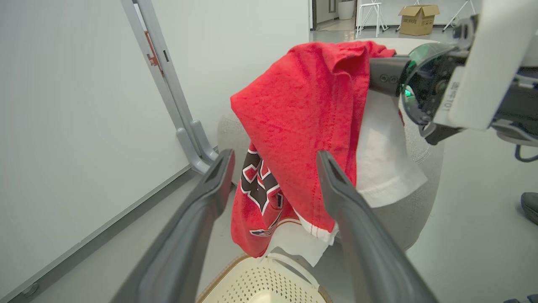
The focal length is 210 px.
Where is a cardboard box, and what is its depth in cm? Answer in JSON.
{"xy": [418, 19], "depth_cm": 235.7}
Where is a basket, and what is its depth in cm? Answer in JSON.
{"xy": [260, 282], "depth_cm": 46.8}
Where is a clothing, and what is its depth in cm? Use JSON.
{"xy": [303, 114], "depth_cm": 14.9}
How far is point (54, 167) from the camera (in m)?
0.507
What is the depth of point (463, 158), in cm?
76.8
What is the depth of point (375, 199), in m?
0.156
